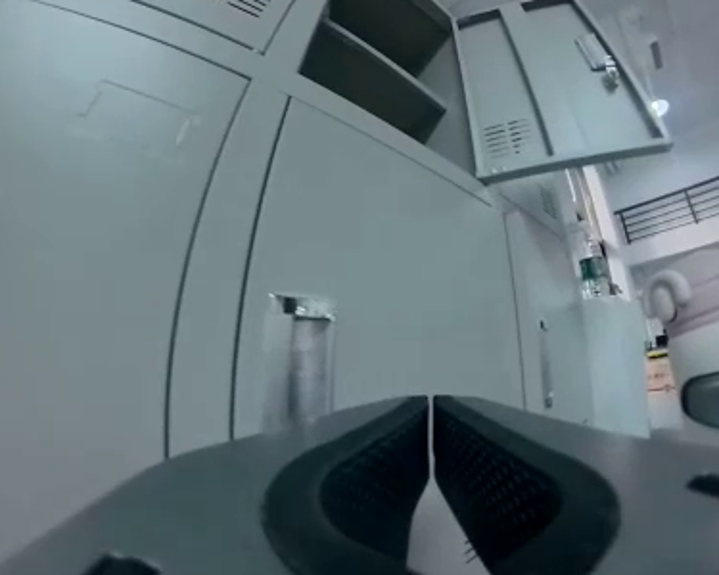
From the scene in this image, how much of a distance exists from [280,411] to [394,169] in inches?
7.88

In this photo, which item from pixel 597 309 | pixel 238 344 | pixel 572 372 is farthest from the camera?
pixel 597 309

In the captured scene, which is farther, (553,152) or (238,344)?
(553,152)

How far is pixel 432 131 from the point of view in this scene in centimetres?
44.7

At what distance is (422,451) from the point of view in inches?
4.10

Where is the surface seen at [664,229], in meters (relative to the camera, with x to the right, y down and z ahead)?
(5.567, -0.948, 3.467)

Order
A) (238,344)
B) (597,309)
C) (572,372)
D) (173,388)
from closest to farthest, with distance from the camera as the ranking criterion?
(173,388), (238,344), (572,372), (597,309)

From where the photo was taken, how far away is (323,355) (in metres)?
0.174

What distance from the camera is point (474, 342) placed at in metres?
0.252

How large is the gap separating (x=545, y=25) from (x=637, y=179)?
253.25 inches

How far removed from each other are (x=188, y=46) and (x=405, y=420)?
25.1 centimetres

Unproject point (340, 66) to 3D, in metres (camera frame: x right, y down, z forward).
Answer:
(-0.042, -0.320, 0.359)

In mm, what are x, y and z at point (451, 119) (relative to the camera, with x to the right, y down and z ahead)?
(142, -274, 407)

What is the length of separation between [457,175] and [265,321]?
251 mm

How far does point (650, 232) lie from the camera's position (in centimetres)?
367.4

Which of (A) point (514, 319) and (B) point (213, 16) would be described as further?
(A) point (514, 319)

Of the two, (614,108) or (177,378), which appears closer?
(177,378)

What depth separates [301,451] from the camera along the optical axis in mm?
74

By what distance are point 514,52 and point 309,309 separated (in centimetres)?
51.5

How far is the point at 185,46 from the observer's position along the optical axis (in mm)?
150

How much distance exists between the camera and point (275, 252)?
0.556ft

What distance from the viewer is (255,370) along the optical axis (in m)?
0.152

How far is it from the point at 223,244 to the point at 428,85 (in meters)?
0.538
